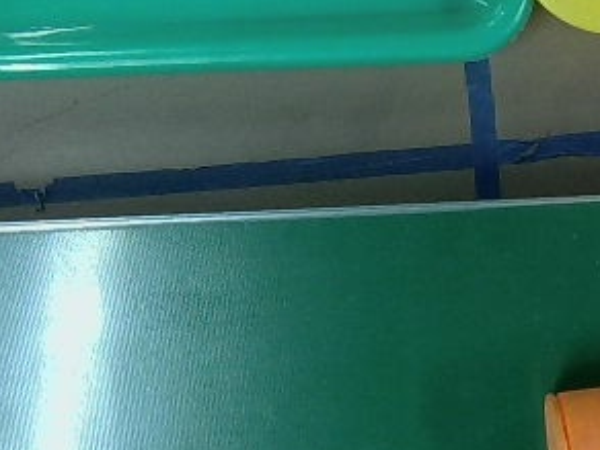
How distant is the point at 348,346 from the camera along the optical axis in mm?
322

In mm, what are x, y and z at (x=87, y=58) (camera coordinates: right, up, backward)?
(-77, 61, -368)

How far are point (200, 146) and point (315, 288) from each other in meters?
0.099

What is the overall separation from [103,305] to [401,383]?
0.341 feet

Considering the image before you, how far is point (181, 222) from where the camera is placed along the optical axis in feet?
1.063

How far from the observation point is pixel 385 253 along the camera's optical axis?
1.037 ft

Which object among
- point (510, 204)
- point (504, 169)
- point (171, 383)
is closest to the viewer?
point (510, 204)

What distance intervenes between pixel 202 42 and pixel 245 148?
4.7cm

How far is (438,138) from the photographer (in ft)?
1.242

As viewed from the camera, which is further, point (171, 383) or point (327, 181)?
point (327, 181)

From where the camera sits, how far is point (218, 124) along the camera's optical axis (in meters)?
0.390

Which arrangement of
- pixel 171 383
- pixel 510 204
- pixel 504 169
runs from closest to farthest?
pixel 510 204 → pixel 171 383 → pixel 504 169

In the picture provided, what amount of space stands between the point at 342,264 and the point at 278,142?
0.085 metres

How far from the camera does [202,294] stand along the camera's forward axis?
326 mm

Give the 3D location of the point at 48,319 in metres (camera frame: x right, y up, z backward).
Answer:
(-0.084, -0.032, -0.334)

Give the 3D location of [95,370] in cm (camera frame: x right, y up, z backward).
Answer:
(-6.9, -5.0, -33.4)

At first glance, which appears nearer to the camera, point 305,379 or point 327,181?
point 305,379

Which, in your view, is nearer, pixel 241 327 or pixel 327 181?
pixel 241 327

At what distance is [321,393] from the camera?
12.78 inches

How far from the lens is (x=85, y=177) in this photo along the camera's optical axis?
0.399 metres

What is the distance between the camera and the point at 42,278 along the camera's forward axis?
1.092ft

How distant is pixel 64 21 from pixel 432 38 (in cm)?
14.5

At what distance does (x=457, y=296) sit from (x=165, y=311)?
0.098 meters
